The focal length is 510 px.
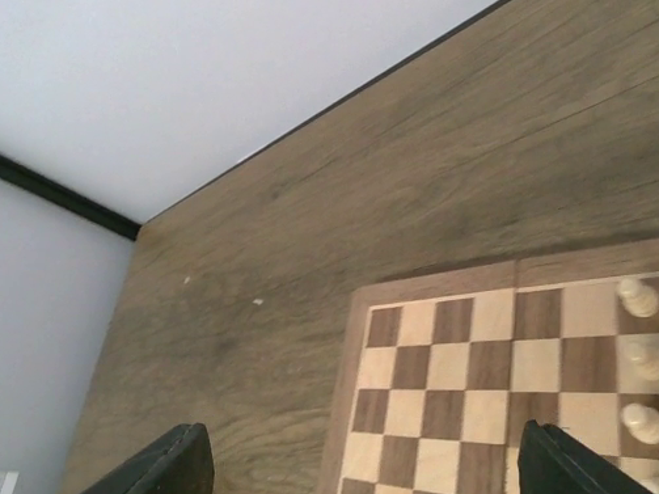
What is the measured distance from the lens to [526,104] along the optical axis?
41.2cm

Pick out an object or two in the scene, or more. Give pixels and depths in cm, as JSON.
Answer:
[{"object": "board", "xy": [464, 389], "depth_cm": 30.8}]

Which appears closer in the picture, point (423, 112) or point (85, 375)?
point (423, 112)

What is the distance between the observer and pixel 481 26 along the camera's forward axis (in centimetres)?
49.7

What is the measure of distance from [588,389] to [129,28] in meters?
0.60

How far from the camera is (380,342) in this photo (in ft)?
1.23

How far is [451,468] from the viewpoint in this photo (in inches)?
11.46

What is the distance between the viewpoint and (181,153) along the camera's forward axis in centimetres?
78.5

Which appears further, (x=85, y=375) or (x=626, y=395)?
(x=85, y=375)

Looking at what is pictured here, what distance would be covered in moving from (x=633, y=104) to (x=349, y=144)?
0.963 ft

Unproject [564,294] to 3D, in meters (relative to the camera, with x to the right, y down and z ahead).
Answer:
(0.137, 0.028, 0.290)

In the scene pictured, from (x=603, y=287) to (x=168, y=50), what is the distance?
554mm

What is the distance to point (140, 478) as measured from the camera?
0.227 ft

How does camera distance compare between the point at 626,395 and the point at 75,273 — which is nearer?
the point at 626,395

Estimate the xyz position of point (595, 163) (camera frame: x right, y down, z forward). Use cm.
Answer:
(18.2, -5.7, 34.2)

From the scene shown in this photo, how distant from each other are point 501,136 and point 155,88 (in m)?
0.46

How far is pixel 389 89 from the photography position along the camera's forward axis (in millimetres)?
561

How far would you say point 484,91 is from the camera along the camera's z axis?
0.45 meters
